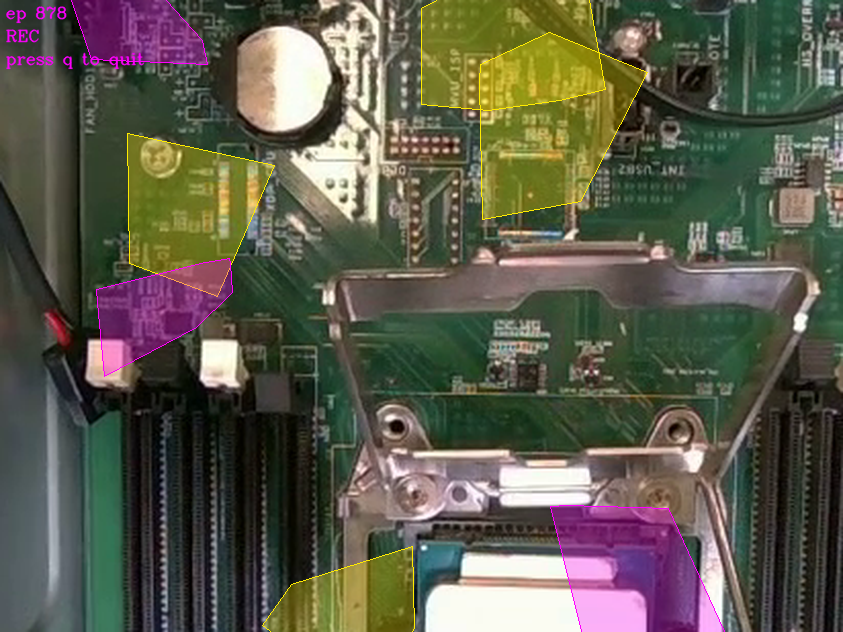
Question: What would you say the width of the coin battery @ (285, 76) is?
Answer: 2.3 cm.

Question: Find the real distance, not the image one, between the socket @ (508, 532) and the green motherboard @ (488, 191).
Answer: 6.6 cm.

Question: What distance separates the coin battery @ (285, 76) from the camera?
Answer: 15.1 cm.

